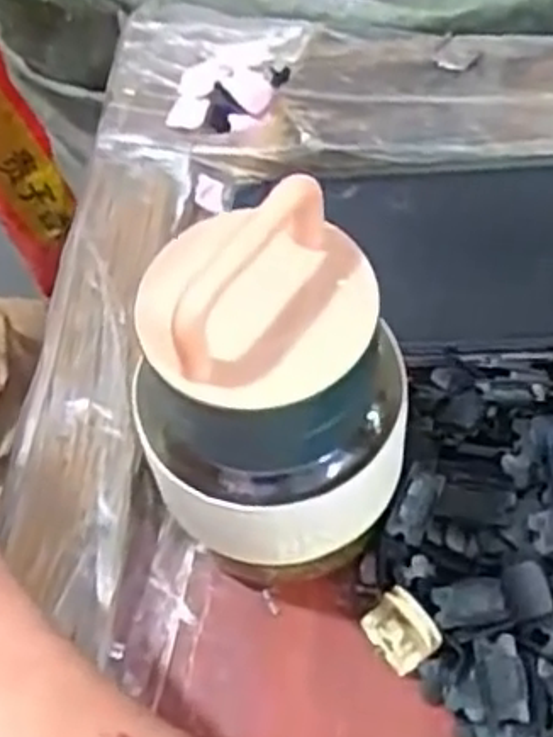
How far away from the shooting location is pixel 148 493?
12.83 inches

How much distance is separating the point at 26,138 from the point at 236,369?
0.763 m

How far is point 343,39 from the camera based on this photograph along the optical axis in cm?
41.6

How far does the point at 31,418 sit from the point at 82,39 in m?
0.264

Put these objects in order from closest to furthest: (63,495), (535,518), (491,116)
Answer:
(535,518)
(63,495)
(491,116)

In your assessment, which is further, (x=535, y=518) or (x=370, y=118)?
(x=370, y=118)

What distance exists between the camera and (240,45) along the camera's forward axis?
42.0 centimetres

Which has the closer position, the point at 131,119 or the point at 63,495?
the point at 63,495

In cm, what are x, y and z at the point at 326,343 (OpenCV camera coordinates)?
(1.2, -0.6, 23.6)

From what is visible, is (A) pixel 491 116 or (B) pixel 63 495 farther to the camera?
(A) pixel 491 116

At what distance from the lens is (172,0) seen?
45.1cm

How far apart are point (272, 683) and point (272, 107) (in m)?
0.220

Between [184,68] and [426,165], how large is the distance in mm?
122

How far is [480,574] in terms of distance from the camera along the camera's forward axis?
29.5 cm

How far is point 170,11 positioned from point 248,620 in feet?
0.922

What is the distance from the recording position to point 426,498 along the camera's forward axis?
30.6 centimetres

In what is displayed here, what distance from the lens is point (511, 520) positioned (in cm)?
29.5

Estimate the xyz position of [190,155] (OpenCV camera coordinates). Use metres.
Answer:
(-0.034, -0.085, 0.394)

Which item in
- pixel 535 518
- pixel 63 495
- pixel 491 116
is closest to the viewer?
pixel 535 518

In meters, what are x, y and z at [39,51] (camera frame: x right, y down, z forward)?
(-0.137, -0.182, 0.567)

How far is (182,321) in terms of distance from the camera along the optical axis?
8.59 inches

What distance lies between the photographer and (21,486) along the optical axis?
32.5 cm

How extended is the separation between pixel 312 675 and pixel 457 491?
2.85 inches
